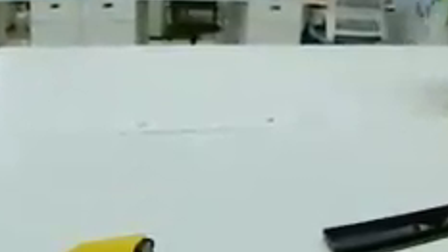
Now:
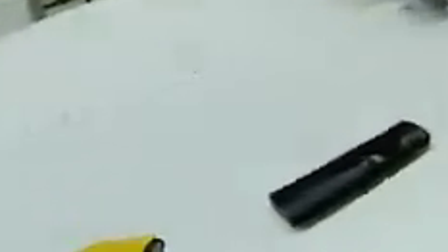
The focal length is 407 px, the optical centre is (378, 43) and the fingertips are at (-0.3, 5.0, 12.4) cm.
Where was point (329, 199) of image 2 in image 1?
[376, 244]
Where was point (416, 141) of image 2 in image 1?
out of view
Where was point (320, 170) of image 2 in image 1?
[373, 221]
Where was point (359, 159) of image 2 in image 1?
[408, 223]
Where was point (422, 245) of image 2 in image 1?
out of view
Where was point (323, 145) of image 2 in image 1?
[377, 206]
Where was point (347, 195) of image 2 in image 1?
[391, 245]
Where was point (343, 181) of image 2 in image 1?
[390, 235]
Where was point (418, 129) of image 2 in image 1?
out of view
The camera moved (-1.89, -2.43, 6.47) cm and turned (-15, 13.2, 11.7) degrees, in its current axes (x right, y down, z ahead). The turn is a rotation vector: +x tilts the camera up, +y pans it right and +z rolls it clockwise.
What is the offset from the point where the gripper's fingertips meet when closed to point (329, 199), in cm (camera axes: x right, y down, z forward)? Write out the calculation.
In image 1: (376, 244)
Lens distortion: too large to triangulate
Depth by eye: about 29.2 cm
Right of the camera: about -3.7 cm
Down from the camera: about 11.8 cm
Offset = (right, down, depth) - fingertips = (-3.7, 11.8, 29.2) - (-0.3, 5.0, 12.4) = (-3.4, 6.8, 16.8) cm
Between the fingers? no
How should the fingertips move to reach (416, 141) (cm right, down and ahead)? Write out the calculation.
In image 1: out of view, so can't triangulate
Depth by eye: about 35.3 cm
Right of the camera = (x - centre x) * depth / focal length = (416 - 378) * 35.3 / 407 = 3.3 cm
Down from the camera = (y - centre y) * depth / focal length = (141 - 43) * 35.3 / 407 = 8.5 cm
Offset = (right, down, depth) - fingertips = (3.3, 8.5, 35.3) - (-0.3, 5.0, 12.4) = (3.6, 3.5, 22.9) cm
Between the fingers? no
